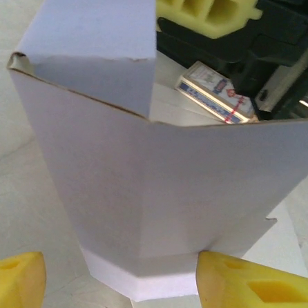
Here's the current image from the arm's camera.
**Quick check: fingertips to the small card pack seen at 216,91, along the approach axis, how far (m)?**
0.250 metres

